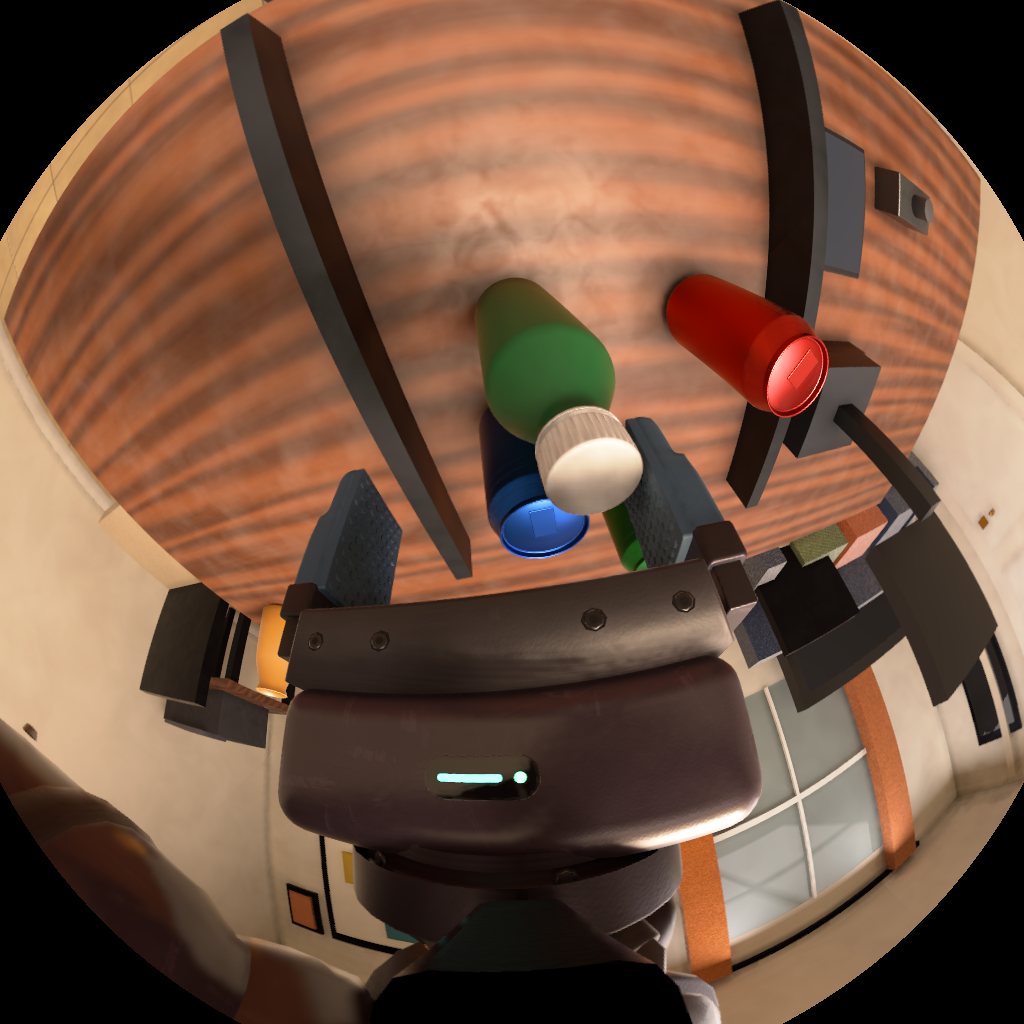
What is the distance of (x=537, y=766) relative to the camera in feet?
0.145

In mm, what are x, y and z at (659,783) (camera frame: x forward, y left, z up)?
(39, -22, -41)

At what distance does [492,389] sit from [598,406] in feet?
0.141

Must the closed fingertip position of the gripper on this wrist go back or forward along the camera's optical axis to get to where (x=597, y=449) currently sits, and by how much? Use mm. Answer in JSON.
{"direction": "back", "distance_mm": 42}

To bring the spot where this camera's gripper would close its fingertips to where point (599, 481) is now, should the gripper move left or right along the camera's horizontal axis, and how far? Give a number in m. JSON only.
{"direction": "right", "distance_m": 0.030}

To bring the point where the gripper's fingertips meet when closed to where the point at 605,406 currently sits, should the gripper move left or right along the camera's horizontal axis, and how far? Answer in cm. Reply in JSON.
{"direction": "right", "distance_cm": 3.8}

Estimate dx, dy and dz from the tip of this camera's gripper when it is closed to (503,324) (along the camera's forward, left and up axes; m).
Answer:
(0.004, -0.001, 0.068)

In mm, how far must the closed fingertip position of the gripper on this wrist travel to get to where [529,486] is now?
61

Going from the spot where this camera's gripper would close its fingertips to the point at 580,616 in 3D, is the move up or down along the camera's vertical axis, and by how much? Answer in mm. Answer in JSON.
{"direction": "down", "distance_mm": 31}

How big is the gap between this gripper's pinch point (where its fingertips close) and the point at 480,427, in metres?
0.144

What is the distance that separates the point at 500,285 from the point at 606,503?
0.163 m

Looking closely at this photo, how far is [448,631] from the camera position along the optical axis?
0.212 ft

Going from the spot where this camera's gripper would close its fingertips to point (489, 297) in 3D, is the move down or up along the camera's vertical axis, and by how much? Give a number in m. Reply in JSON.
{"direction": "up", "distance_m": 0.115}

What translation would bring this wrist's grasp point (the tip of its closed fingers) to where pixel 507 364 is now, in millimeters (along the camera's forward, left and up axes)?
(-11, -3, 42)

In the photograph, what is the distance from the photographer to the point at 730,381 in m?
0.175

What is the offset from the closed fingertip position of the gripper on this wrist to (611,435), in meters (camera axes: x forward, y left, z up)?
(-0.042, -0.031, 0.008)

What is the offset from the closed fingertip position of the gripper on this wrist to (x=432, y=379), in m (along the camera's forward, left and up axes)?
(0.118, 0.056, 0.089)

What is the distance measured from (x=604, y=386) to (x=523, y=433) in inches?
1.37

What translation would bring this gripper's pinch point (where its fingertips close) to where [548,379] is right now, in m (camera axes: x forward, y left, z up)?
(-0.020, -0.017, 0.033)

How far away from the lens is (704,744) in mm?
41
